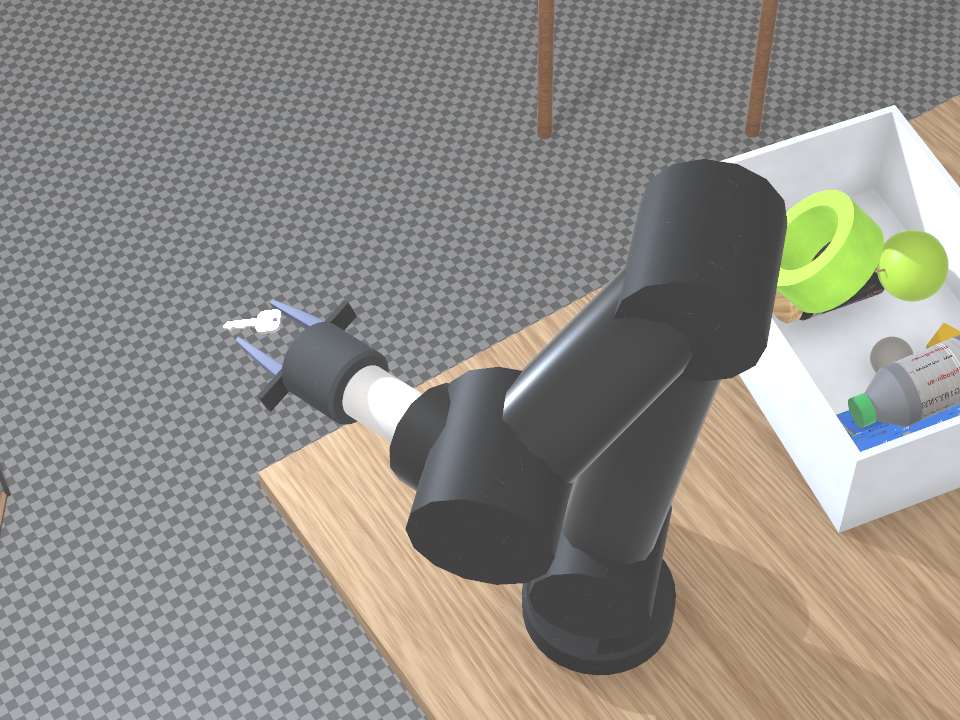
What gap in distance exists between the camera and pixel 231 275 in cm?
319.3

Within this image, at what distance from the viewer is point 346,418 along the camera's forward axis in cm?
140.6

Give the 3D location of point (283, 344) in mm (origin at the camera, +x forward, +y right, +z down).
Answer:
(3098, -330, -26)

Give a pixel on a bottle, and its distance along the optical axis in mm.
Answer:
(911, 387), 1708 mm

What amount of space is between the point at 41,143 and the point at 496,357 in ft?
5.78

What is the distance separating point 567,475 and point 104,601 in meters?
1.66

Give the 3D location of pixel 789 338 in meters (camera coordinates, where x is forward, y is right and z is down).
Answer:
(1.893, 0.317, -0.022)

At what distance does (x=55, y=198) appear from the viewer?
3311 millimetres

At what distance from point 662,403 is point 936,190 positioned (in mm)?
650

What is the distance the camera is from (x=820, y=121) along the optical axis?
3.39 meters

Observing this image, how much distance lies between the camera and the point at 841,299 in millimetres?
1772

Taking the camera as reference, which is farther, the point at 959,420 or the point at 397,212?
the point at 397,212

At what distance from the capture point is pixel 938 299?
1921 millimetres

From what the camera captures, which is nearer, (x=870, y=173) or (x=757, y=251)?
(x=757, y=251)

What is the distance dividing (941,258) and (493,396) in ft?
2.28

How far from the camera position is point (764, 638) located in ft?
5.53

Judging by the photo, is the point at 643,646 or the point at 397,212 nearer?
the point at 643,646

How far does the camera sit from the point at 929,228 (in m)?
1.93
